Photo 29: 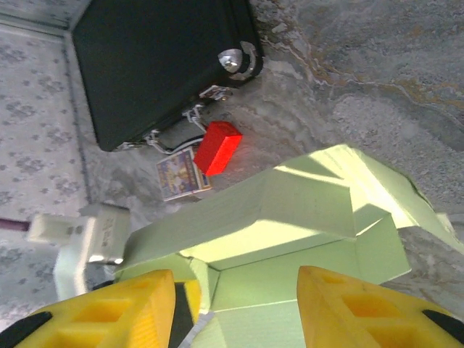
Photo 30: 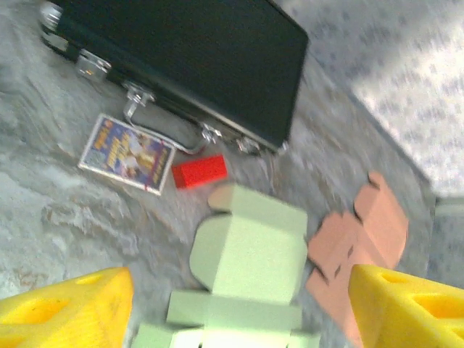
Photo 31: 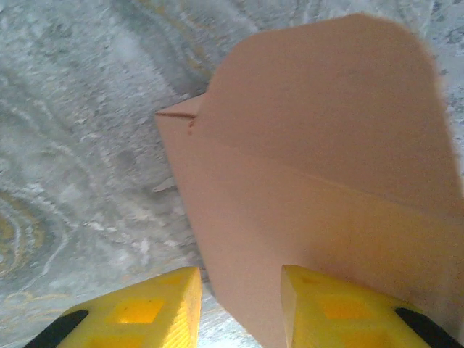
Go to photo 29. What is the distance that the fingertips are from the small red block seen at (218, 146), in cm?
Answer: 23.8 cm
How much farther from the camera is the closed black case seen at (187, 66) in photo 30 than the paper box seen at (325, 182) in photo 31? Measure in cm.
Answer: 23.9 cm
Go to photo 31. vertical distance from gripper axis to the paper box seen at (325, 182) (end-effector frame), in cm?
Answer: 4.2 cm up
